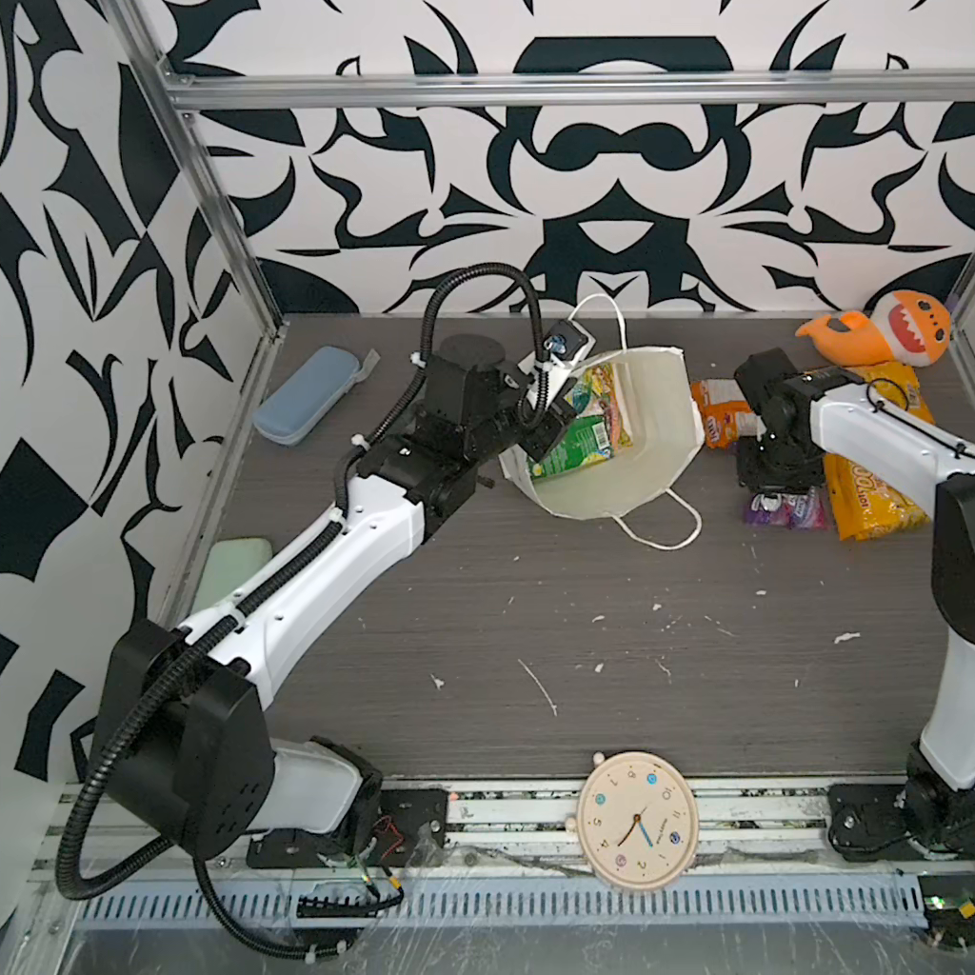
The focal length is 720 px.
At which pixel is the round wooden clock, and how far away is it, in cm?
(627, 800), 74.9 cm
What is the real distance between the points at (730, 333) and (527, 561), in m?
0.558
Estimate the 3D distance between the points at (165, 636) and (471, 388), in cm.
28.0
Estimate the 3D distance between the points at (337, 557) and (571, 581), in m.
0.478
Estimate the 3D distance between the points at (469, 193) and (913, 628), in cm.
85.7
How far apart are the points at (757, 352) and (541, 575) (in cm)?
40.0
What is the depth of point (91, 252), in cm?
83.5
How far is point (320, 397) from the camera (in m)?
1.089
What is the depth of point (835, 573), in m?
0.948
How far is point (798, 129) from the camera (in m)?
1.023
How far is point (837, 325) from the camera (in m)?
1.180
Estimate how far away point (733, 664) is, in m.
0.874
